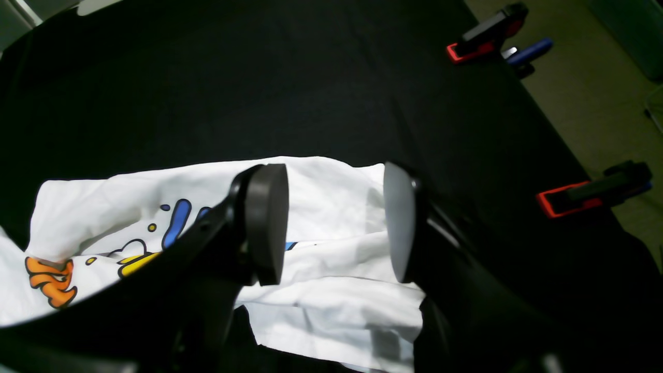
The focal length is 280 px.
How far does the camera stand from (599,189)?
0.875 ft

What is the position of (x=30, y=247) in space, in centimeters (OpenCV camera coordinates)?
(-34.6, 7.0, 32.0)

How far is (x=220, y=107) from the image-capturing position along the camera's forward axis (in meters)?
0.41

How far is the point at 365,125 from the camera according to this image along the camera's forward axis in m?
0.37

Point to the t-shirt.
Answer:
(321,279)

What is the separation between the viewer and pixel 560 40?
3.564 ft

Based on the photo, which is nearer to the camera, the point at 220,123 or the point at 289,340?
the point at 289,340

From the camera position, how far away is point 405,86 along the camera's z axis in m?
0.39

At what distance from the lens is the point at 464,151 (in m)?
0.35

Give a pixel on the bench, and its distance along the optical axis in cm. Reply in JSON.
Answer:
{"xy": [311, 78], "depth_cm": 41.0}

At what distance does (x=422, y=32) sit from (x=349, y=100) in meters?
0.16

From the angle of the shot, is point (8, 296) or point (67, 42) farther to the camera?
point (67, 42)

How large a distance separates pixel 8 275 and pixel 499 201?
56.7 centimetres

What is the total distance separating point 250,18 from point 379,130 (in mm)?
305

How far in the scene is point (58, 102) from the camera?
0.43 meters

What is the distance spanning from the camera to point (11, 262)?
32.1 centimetres

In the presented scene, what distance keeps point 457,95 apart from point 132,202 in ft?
1.39

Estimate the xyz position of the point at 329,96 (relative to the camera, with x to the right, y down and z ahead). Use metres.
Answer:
(-0.004, -0.127, 0.396)
